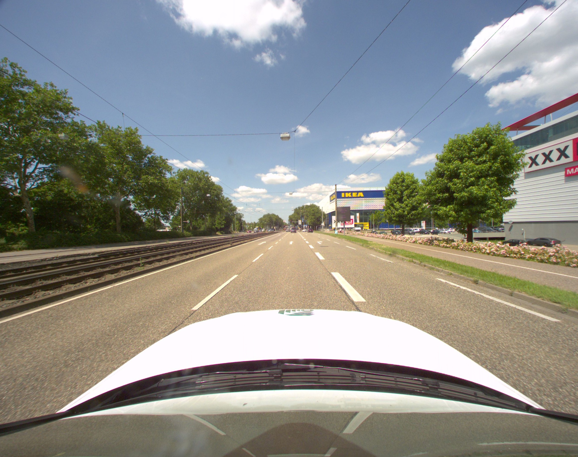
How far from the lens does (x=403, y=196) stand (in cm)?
2544

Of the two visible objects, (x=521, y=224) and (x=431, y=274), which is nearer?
(x=431, y=274)

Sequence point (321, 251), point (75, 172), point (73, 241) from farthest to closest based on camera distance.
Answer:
1. point (73, 241)
2. point (75, 172)
3. point (321, 251)

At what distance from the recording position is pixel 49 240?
21.2 metres

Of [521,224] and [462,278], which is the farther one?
[521,224]

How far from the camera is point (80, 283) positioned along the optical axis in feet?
20.5

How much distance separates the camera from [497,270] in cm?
683

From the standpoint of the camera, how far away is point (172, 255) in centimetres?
1195

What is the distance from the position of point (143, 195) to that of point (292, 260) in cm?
3668

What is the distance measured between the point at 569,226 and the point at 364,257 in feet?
204

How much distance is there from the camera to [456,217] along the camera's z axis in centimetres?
1380

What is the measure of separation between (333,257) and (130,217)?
115ft

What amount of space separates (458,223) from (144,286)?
18.0m

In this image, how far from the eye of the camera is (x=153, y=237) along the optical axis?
122 ft

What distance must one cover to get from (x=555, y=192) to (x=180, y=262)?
71751 millimetres

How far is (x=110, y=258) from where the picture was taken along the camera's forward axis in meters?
11.5

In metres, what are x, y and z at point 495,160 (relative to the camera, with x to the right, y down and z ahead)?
(11.79, -3.85, 12.62)

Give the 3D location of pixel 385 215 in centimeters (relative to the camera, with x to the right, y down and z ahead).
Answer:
(1176, -143, 2762)

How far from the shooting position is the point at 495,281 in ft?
17.7

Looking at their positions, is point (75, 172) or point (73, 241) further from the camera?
point (73, 241)

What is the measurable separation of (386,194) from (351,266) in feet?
71.1

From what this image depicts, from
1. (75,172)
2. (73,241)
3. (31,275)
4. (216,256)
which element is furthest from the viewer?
(73,241)

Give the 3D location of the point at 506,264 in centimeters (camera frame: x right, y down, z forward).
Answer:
(770, 133, 780)
